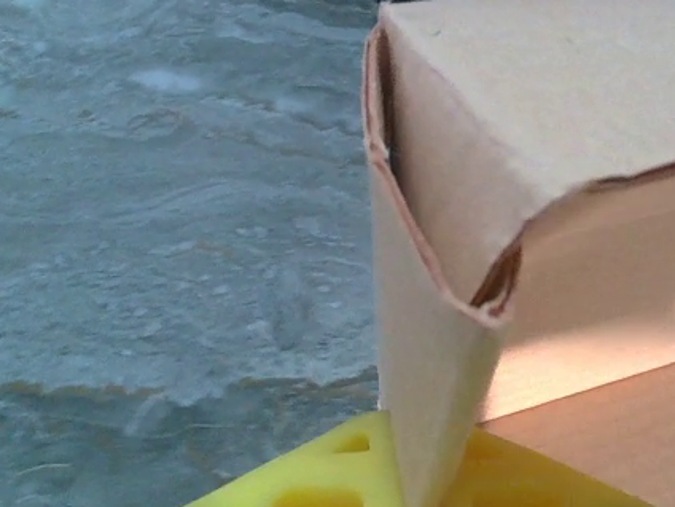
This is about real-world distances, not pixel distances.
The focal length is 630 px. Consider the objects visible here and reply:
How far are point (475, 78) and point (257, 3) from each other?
261 mm

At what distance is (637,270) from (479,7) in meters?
0.072

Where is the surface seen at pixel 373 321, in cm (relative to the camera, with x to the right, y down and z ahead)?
(1.1, 2.0, 18.4)

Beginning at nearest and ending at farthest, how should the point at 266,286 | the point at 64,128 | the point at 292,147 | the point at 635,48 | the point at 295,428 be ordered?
the point at 635,48
the point at 295,428
the point at 266,286
the point at 292,147
the point at 64,128

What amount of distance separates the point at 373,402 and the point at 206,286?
2.58 inches

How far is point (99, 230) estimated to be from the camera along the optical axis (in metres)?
0.218

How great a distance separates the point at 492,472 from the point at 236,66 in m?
0.227

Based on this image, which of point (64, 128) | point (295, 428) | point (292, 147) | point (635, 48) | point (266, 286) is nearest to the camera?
point (635, 48)

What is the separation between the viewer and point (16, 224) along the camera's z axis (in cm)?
22.5

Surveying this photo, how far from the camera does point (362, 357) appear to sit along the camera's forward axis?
17.7 cm

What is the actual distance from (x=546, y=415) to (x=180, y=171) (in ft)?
0.503

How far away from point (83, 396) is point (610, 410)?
13.9 cm

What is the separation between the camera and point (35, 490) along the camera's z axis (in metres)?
0.168

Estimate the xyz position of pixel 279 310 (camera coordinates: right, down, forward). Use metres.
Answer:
(-0.017, 0.017, 0.190)

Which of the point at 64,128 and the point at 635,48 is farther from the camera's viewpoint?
the point at 64,128

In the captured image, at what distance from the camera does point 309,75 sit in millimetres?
255

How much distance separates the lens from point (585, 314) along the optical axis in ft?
0.398

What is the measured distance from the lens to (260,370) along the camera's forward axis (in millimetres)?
179

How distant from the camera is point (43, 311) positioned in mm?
201

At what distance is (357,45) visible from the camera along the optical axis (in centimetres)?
26.4

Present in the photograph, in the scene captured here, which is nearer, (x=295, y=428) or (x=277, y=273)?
(x=295, y=428)

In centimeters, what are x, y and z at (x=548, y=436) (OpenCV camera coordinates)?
(4.7, 4.0, 13.6)

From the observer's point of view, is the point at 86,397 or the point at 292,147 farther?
the point at 292,147
